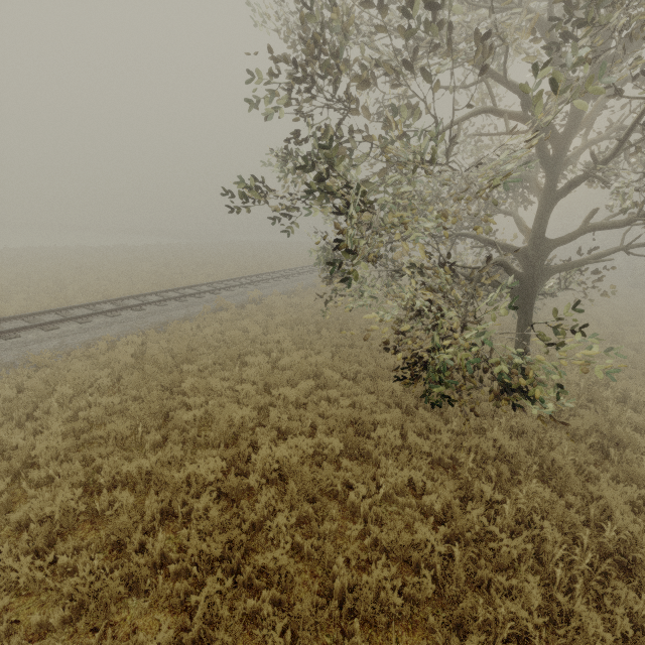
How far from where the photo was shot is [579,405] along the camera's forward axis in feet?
29.6

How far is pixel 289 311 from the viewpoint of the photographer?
16844 millimetres

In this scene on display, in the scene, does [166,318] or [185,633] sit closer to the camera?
[185,633]

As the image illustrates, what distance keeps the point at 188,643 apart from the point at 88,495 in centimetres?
311

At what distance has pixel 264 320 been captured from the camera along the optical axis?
1489 centimetres

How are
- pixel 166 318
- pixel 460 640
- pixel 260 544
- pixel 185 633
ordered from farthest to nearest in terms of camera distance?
pixel 166 318 > pixel 260 544 > pixel 460 640 > pixel 185 633

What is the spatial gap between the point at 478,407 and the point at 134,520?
8594 millimetres

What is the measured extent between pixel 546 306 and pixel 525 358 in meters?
18.4

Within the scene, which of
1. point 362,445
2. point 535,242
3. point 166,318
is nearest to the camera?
point 362,445

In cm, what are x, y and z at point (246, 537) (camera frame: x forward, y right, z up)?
(489, -115, -326)

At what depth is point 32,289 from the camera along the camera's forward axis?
58.0 feet

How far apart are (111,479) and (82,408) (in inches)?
121

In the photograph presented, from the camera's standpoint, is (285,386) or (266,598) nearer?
(266,598)

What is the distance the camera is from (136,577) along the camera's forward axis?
4293mm

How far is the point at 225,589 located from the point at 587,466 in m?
7.80

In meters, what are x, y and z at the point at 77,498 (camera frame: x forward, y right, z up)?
(5.12, -3.90, -2.79)

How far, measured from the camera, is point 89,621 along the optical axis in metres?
3.86

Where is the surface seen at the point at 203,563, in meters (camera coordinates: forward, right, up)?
(4.61, -1.71, -3.45)

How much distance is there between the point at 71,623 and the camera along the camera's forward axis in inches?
160

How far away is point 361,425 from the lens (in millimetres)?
7867

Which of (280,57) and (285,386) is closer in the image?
(280,57)
